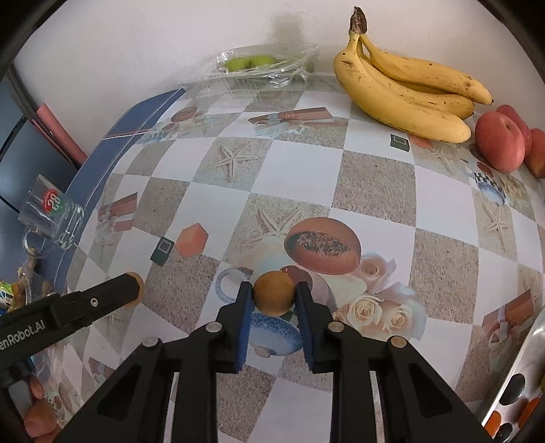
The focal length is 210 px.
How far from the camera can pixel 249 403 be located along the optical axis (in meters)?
0.103

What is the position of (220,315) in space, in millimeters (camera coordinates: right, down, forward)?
(-23, 37, 88)

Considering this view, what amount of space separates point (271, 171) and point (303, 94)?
149 mm

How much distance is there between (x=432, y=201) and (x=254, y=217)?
145 mm

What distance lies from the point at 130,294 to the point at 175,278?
0.044m

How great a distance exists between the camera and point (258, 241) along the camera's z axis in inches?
5.92

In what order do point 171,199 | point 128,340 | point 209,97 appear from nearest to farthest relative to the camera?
point 128,340, point 171,199, point 209,97

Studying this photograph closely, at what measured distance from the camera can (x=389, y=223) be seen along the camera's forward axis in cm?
13.3

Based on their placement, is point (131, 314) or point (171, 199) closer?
point (131, 314)

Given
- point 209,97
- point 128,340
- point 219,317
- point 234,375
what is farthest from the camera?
point 209,97

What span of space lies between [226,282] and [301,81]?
0.782 feet

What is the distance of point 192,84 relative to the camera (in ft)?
0.728

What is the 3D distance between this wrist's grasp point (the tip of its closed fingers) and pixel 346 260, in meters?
0.052

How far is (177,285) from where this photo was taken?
14.9cm

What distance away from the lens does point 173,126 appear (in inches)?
10.27

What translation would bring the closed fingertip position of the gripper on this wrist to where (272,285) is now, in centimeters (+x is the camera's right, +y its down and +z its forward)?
(-0.1, -0.9, -1.7)

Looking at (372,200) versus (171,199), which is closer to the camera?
(372,200)

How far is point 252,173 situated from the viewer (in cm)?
17.7

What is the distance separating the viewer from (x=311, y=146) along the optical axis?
0.177m

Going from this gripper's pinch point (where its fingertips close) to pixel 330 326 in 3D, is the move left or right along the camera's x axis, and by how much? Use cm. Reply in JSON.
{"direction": "right", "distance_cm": 2.3}

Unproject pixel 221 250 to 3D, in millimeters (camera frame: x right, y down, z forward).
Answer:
(-37, 12, 154)

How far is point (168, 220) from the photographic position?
0.586ft

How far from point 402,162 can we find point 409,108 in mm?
62

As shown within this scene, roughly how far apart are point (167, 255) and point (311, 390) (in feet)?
0.494

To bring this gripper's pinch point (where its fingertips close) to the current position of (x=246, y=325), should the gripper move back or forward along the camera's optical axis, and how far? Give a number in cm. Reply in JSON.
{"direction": "back", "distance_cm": 4.2}

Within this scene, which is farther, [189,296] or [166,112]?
[166,112]

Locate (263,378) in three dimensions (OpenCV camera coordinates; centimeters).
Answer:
(-0.5, 9.2, 11.0)
